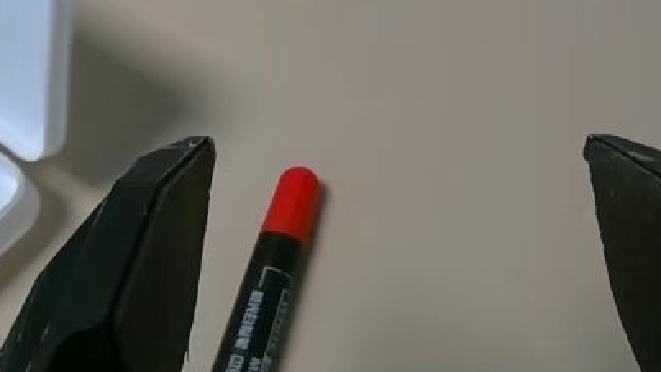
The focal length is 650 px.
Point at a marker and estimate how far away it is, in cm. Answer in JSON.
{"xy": [251, 336], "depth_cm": 21.6}
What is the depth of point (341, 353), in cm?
22.1
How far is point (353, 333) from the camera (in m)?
0.225
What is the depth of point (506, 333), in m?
0.223
